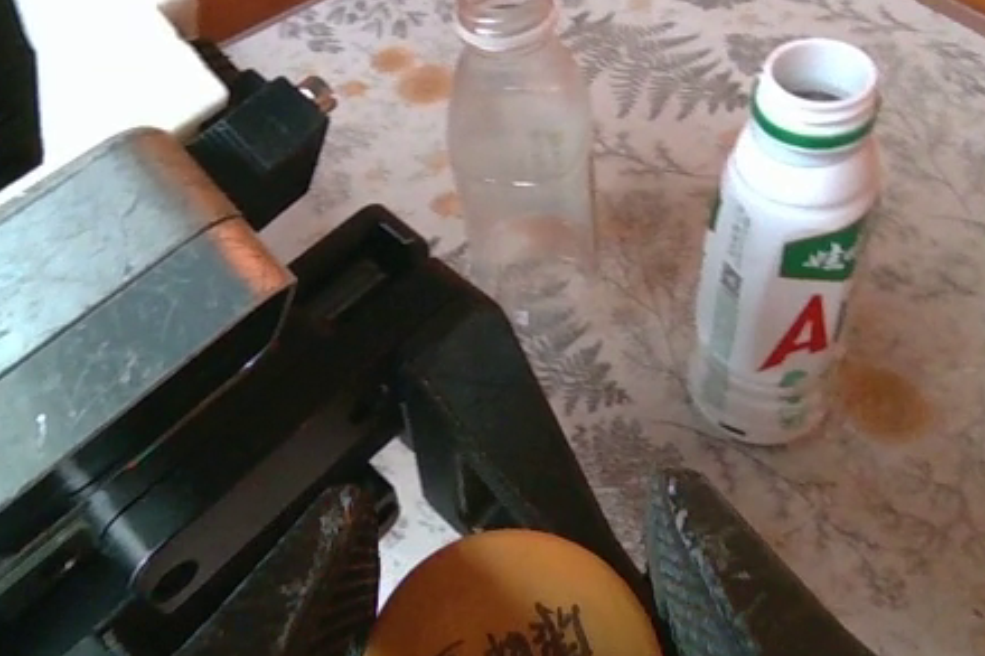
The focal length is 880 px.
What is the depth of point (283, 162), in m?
0.099
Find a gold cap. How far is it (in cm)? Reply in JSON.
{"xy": [513, 645], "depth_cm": 7.9}
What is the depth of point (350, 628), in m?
0.086
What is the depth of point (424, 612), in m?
0.080
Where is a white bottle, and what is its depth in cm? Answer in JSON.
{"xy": [786, 236], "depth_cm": 30.2}
